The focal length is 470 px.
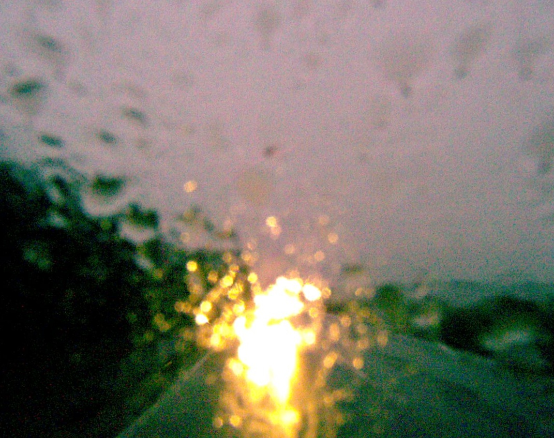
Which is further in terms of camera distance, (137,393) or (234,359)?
(234,359)

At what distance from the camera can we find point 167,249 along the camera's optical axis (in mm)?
36072

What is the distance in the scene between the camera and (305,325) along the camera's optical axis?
25.3m

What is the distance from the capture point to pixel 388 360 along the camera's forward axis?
11633 mm

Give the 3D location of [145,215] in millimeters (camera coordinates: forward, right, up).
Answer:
(33645, -9348, 153)

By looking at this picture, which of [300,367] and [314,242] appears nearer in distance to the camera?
[314,242]

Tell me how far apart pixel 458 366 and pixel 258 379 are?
5.08 metres

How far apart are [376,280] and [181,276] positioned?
125ft

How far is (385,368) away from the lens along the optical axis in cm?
1034

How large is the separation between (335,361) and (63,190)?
1345 centimetres

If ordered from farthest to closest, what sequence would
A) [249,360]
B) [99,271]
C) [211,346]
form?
[99,271], [211,346], [249,360]

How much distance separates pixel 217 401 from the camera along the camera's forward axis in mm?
7283

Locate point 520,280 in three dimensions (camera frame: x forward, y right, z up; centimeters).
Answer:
(213, 109, -28)

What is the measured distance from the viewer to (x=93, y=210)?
18.9 m

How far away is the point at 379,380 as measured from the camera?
28.6 feet

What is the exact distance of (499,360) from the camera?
11909 mm

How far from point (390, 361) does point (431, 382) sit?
2870mm

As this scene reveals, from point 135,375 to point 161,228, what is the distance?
2508 cm

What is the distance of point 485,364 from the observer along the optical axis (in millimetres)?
11363

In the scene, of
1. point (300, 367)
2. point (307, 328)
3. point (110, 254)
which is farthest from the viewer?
point (110, 254)

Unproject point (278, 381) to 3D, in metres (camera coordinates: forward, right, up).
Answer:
(8.78, 0.03, -3.14)

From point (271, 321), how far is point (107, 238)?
34.1 feet

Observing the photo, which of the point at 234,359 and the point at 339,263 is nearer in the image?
the point at 339,263
